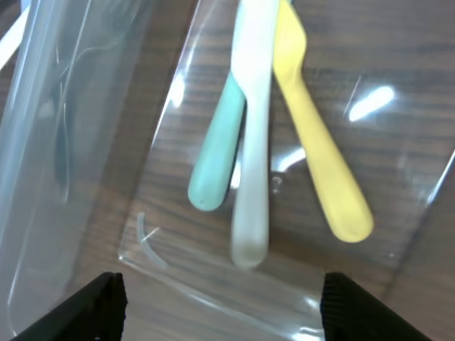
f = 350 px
According to the wrist camera, the white plastic utensil at (254, 39) sits relative to the claw's center line at fifty-one millimetres up.
The remaining forward travel before the fingers are even with the pale blue handle at (213, 169) is one hundred eighteen millimetres.
The Euclidean distance from the gripper fingertips to the yellow plastic utensil at (343, 202) is one hundred thirteen millimetres.
